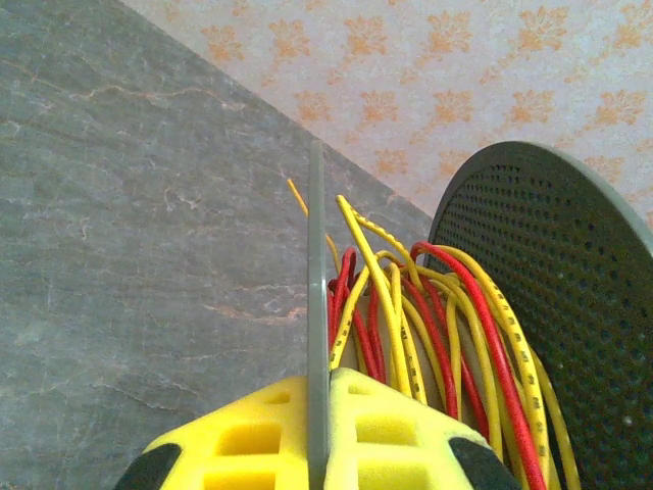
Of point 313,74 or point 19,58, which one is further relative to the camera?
point 313,74

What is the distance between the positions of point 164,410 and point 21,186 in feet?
0.78

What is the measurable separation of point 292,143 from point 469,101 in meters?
0.24

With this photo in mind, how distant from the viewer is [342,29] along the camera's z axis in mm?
474

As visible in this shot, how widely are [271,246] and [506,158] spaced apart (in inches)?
14.47

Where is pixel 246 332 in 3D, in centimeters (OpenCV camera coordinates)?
(-7.7, 8.9, 41.4)

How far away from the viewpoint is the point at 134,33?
49.8 centimetres

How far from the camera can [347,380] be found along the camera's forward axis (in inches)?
3.35

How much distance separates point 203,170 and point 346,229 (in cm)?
20.1

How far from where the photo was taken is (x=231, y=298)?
420 millimetres

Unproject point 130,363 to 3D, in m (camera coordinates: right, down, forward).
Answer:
(-0.166, 0.102, 0.345)

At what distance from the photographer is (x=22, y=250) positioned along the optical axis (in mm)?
338

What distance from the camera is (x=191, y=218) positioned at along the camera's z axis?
43.3 centimetres

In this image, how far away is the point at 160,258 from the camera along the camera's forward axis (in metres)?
0.40

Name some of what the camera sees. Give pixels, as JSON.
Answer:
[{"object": "cables", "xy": [490, 337]}]

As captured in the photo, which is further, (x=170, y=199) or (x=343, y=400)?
(x=170, y=199)

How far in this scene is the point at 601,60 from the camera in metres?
0.44

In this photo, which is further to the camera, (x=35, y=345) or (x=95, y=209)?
(x=95, y=209)
